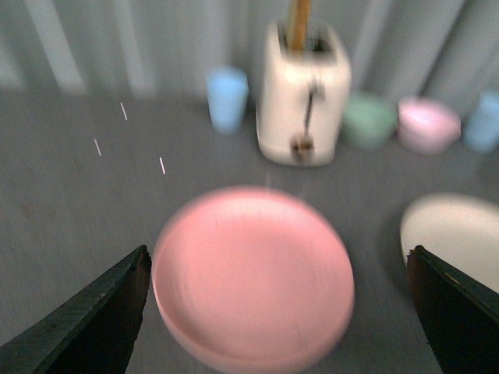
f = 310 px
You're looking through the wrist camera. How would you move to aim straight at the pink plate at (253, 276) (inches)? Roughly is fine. Left: 0 inches and down: 8 inches
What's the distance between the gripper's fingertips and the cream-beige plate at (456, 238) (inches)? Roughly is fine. 17 inches
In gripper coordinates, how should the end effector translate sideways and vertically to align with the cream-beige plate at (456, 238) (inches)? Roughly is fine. Right: 11 inches and down: 8 inches
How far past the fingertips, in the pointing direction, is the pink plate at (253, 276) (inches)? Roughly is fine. 8 inches
